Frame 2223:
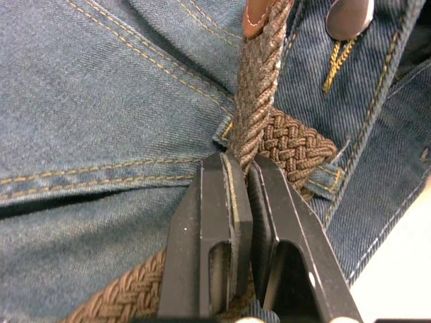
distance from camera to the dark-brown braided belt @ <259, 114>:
7.5 cm
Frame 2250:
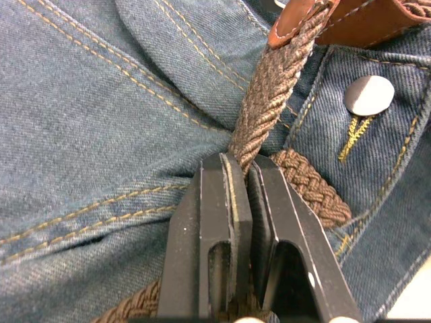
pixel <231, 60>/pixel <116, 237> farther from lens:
Pixel <231, 60>
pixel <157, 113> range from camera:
10.5 cm
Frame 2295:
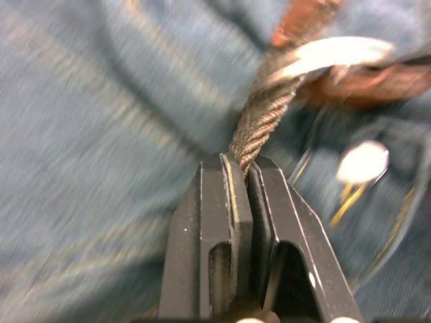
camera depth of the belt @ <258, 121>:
7.6 cm
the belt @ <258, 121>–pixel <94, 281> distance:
7.2 cm
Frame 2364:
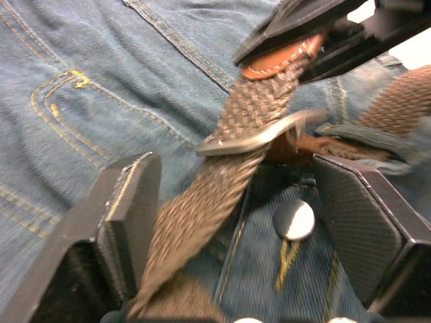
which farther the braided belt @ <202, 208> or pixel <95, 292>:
The braided belt @ <202, 208>
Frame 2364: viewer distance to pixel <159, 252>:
9.5 cm
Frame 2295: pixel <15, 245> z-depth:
8.5 cm
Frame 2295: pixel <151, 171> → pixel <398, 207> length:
9.2 cm
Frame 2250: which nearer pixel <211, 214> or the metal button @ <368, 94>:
Pixel <211, 214>
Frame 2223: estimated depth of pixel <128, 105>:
10.7 cm
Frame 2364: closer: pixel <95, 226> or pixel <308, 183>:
Pixel <95, 226>
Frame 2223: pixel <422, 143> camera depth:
11.5 cm
